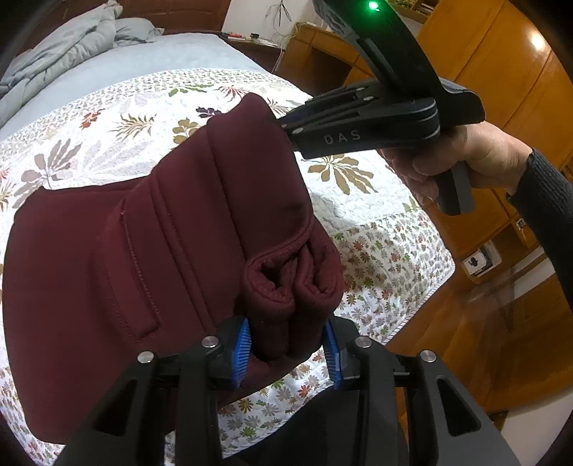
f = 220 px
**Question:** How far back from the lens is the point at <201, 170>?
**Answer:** It's about 13.1 cm away.

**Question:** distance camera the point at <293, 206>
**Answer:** It's about 11.5 cm away.

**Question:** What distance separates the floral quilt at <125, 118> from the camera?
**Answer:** Roughly 27.6 cm.

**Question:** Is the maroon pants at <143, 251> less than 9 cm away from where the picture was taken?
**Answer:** no

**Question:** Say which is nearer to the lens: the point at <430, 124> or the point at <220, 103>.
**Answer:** The point at <430, 124>, I think.

